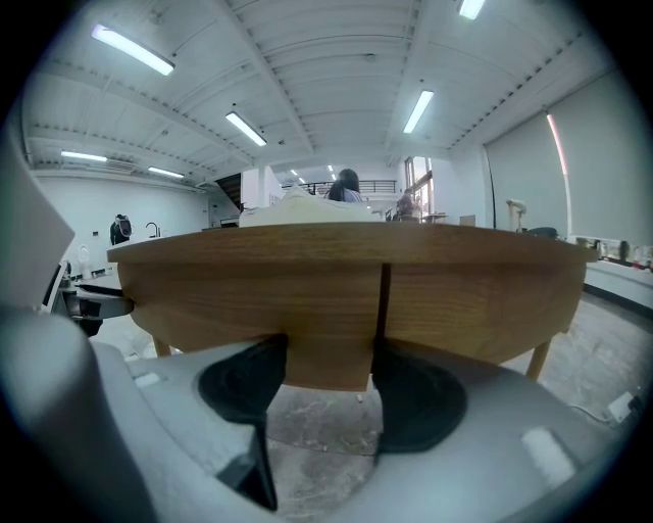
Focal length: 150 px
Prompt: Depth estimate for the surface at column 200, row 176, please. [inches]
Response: 152.6 inches

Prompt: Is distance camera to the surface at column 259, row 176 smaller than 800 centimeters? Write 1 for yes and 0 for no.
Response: 1

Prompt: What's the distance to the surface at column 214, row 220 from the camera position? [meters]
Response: 5.412 meters

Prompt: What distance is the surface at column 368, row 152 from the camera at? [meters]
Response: 3.487 meters

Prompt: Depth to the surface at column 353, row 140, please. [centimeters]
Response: 329.9 centimeters

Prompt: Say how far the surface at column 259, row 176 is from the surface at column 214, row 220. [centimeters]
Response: 317.5 centimeters

